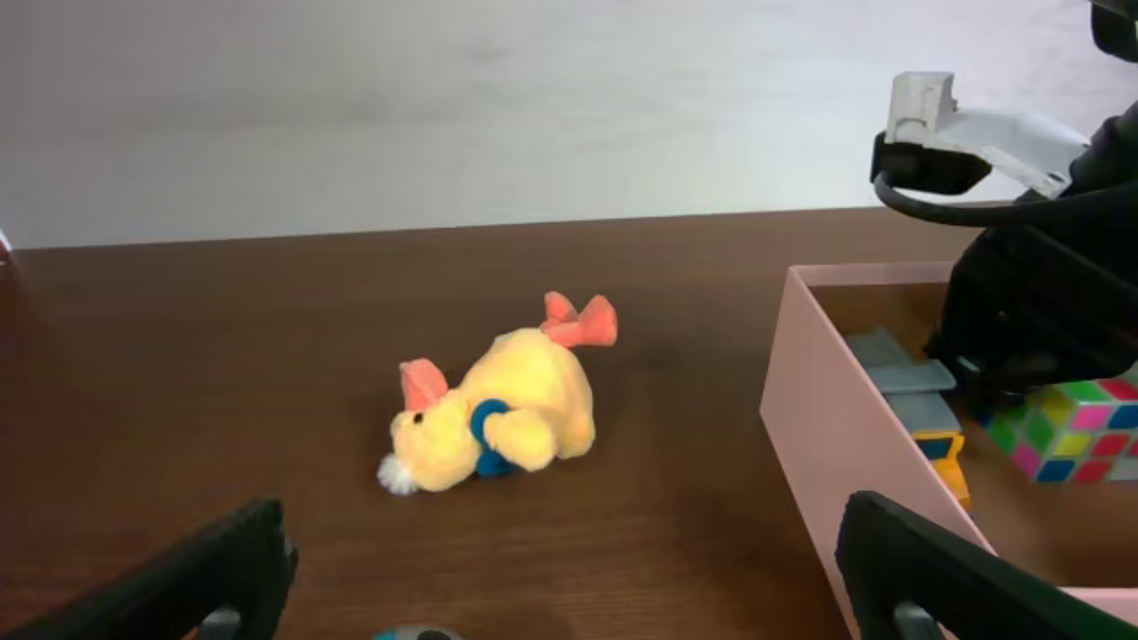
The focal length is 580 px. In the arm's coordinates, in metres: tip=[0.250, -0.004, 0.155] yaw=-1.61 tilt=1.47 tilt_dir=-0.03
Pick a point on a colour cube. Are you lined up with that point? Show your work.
Colour cube: at (1067, 436)
Spot straight below the gripper: below the image
Gap right in the image ≈ 0.248 m
Gap up in the image ≈ 0.153 m
Image right, in the arm's axes = (cos(yaw), sin(yaw)) = (cos(-1.61), sin(-1.61)) = (-0.039, -0.999)
Image up, in the arm's axes = (-sin(yaw), cos(yaw)) = (0.999, -0.039)
Move = gap right × image right + gap up × image up = 0.248 × (-0.039, -0.999) + 0.153 × (0.999, -0.039) = (0.143, -0.254) m
Goal = tip + move = (0.250, -0.004) + (0.143, -0.254) = (0.393, -0.258) m
Distance to move = √(0.143² + (-0.254)²) = 0.291 m
Lined up (within 0.02 m)? 0.291 ≥ 0.02, so no
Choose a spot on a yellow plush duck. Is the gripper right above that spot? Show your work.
Yellow plush duck: at (500, 418)
Spot straight below the gripper: below the image
Gap right in the image ≈ -0.039 m
Gap up in the image ≈ 0.161 m
Image right, in the arm's axes = (cos(yaw), sin(yaw)) = (cos(-1.61), sin(-1.61)) = (-0.039, -0.999)
Image up, in the arm's axes = (-sin(yaw), cos(yaw)) = (0.999, -0.039)
Move = gap right × image right + gap up × image up = -0.039 × (-0.039, -0.999) + 0.161 × (0.999, -0.039) = (0.162, 0.033) m
Goal = tip + move = (0.250, -0.004) + (0.162, 0.033) = (0.412, 0.029) m
Distance to move = √(0.162² + 0.033²) = 0.165 m
Lined up (within 0.02 m)? 0.165 ≥ 0.02, so no
